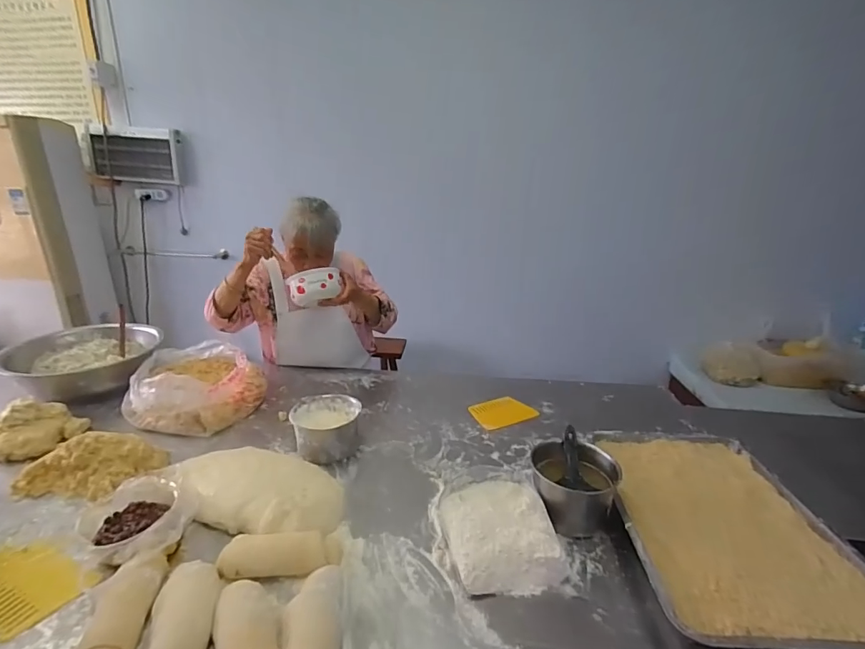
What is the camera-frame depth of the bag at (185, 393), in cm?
117.6
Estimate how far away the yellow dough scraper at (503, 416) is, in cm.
115.4
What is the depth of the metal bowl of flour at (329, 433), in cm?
99.3
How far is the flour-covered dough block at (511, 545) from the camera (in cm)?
72.4
